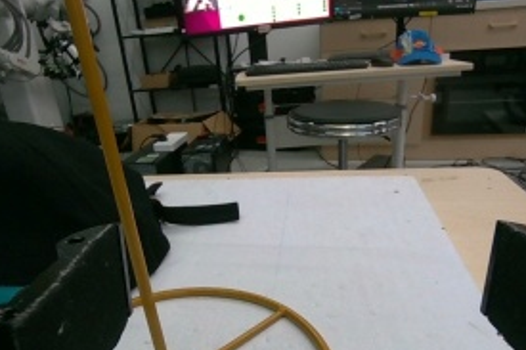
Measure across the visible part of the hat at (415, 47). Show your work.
Physical size ≈ 12.7 cm
Endpoints: (396, 47), (435, 47)
Size in the image = 435 − 396 = 39 px
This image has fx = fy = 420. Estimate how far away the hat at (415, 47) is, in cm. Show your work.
Distance = focal length × physical size / size in the image = 420 × 12.7 / 39 = 136.8 cm
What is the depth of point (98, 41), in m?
3.099
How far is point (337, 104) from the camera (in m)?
1.232
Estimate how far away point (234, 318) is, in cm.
23.6
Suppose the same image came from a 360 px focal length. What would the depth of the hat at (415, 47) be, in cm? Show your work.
Distance = focal length × physical size / size in the image = 360 × 12.7 / 39 = 117.2 cm
